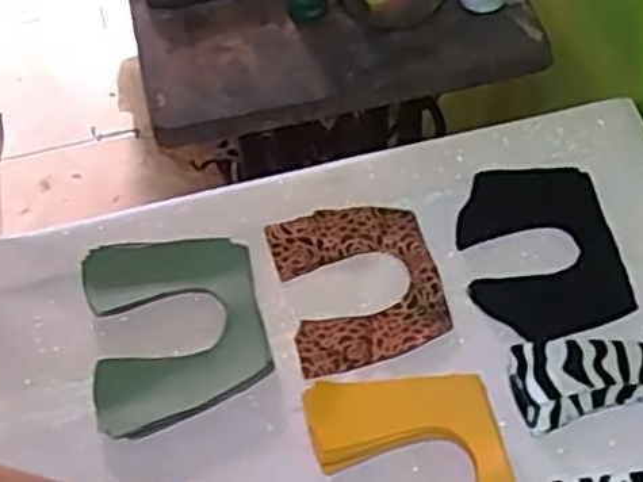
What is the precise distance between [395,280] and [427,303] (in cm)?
3.1

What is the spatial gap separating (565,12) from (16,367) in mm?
661

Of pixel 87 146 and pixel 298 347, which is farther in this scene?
pixel 87 146

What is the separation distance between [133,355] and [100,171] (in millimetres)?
1176

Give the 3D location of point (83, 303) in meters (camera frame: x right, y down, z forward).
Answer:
(-0.190, 0.050, 0.700)

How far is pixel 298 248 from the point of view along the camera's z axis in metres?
0.718

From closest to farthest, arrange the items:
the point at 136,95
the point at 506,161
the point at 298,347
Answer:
the point at 298,347 → the point at 506,161 → the point at 136,95

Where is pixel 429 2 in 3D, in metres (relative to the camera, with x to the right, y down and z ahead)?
(0.107, -0.237, 0.870)

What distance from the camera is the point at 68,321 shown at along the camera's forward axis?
2.281 ft

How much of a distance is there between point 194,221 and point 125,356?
0.419 ft

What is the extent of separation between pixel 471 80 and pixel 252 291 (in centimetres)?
32.3

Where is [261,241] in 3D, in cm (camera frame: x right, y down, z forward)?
(-4.9, 0.1, 72.4)

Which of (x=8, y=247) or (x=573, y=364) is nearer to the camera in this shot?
(x=573, y=364)

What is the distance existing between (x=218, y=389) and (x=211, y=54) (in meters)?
0.370

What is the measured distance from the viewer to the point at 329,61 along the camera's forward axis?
2.817 feet

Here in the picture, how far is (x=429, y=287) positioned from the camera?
0.693 meters

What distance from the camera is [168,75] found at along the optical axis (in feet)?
2.836

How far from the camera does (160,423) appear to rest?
2.089ft

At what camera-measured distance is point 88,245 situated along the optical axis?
2.356ft

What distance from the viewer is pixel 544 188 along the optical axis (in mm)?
730

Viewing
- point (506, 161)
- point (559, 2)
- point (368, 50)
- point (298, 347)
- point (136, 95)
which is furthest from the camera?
point (136, 95)

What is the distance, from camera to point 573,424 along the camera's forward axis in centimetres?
62.4

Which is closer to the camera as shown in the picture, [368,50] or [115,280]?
[115,280]
